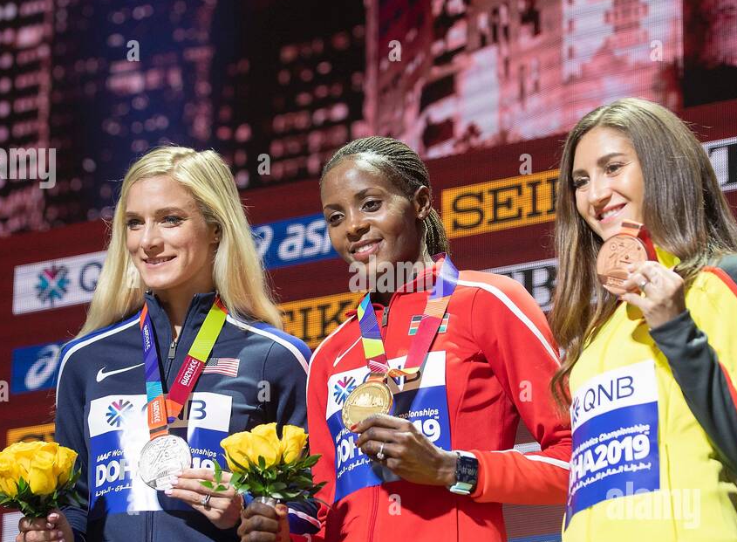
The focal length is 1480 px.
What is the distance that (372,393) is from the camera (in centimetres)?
303

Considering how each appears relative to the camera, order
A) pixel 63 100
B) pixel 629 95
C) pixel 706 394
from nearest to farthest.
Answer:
pixel 706 394 → pixel 629 95 → pixel 63 100

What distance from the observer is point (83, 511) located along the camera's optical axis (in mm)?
3307

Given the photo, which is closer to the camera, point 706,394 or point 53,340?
point 706,394

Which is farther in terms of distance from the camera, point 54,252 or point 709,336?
point 54,252

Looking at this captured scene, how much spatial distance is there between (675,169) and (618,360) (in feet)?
1.32

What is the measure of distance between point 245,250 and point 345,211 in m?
0.36

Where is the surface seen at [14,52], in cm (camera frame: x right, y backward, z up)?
(-123, -520, 76)

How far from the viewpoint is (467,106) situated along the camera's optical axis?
444 centimetres

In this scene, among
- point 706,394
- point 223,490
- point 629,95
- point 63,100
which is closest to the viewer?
point 706,394

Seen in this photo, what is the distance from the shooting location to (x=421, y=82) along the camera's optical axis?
4.51m

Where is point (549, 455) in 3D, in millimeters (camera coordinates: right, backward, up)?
(374, -3055, -381)

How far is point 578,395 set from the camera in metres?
2.81

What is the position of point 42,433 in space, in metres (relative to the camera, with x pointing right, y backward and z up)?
(-1.03, -4.70, -0.51)

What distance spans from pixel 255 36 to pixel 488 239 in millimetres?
1060

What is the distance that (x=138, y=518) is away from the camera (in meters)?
3.20

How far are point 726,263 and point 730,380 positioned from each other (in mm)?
293

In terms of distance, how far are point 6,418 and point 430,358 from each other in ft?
7.21

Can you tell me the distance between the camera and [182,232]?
3.52 metres

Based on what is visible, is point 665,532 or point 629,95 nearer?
point 665,532

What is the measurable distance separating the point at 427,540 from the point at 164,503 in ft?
1.98

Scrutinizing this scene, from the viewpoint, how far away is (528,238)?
4.30 meters

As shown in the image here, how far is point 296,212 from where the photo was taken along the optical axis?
4619mm
